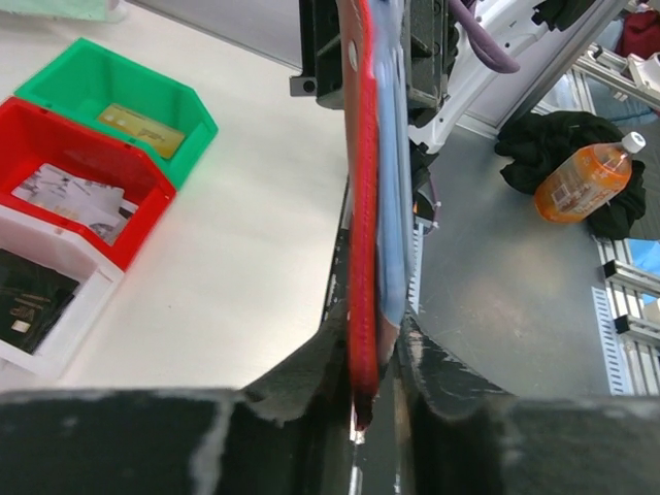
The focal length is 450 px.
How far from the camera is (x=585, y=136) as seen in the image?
0.807 meters

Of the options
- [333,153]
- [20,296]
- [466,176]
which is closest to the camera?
[20,296]

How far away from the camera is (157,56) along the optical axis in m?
0.700

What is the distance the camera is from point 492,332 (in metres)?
0.631

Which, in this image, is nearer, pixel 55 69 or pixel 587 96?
pixel 55 69

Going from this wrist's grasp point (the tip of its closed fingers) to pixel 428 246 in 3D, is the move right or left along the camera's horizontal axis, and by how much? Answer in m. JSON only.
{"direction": "right", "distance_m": 0.138}

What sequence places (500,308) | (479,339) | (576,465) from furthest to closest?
(500,308) → (479,339) → (576,465)

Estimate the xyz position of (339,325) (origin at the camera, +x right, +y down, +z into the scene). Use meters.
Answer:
(0.003, 0.020, 0.113)

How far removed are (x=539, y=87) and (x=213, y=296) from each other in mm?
680

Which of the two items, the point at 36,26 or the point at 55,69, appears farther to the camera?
the point at 36,26

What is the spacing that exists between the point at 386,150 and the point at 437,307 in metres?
0.560

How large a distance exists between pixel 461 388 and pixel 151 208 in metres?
0.510

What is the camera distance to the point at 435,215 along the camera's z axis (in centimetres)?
70.6

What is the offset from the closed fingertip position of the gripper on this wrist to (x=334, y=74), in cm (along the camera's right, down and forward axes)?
(-1.2, -9.7, 5.3)

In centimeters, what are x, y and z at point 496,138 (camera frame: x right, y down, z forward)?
(33.7, -22.0, 87.1)

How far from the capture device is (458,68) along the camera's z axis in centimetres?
50.1

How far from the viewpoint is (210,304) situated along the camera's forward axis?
1.746 feet

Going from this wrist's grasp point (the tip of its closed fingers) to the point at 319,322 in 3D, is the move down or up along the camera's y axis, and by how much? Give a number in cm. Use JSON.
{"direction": "down", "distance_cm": 7.4}

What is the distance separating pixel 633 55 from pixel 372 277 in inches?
63.20

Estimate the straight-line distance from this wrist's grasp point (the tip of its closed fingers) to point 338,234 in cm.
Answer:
49.2

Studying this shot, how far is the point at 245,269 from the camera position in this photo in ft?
1.863

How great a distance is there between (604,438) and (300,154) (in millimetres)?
682

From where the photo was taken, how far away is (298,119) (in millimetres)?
726

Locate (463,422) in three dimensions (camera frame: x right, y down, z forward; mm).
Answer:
(12, 16, 40)

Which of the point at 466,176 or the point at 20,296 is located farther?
the point at 466,176

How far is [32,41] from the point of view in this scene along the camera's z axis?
2.109 ft

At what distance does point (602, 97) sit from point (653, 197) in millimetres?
1814
